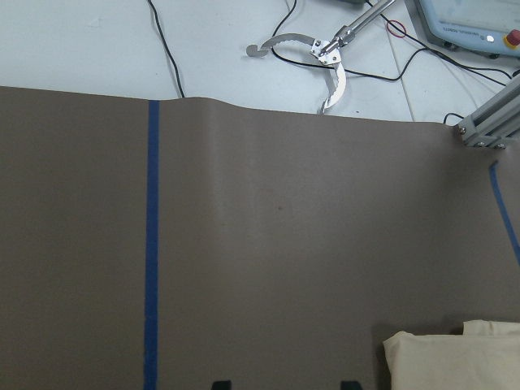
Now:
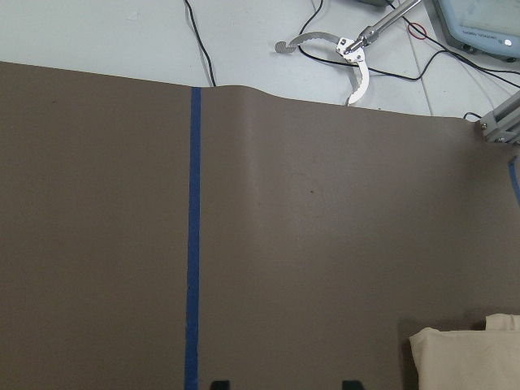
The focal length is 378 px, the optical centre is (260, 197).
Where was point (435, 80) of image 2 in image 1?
[415, 80]
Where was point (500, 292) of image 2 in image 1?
[478, 298]
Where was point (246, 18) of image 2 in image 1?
[219, 22]
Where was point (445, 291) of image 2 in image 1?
[421, 299]
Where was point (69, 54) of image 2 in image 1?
[33, 64]
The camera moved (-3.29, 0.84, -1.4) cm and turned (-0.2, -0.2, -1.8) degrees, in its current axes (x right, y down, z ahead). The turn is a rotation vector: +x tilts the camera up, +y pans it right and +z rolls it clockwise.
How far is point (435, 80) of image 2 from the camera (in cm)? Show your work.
In image 1: (415, 80)
Lens distortion: small
Without the rotation = (415, 80) rotated by (0.2, 0.2, 1.8) degrees = (420, 83)
Parallax in x = 420 - 435 = -15 px
Pixels from centre = 420 - 260 = 160 px
Depth = (focal length × move right - pixels from centre × move ahead) / parallax = (378 × (-3.29) - 160 × (-1.4)) / (-15) = (-1243.62 - (-224)) / (-15) = -1019.62 / (-15) = 68.0 cm
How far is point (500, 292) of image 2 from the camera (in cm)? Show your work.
In image 1: (478, 298)
Lens distortion: small
Without the rotation = (478, 298) rotated by (0.2, 0.2, 1.8) degrees = (476, 304)
Parallax in x = 476 - 500 = -24 px
Pixels from centre = 476 - 260 = 216 px
Depth = (focal length × move right - pixels from centre × move ahead) / parallax = (378 × (-3.29) - 216 × (-1.4)) / (-24) = (-1243.62 - (-302.4)) / (-24) = -941.22 / (-24) = 39.2 cm
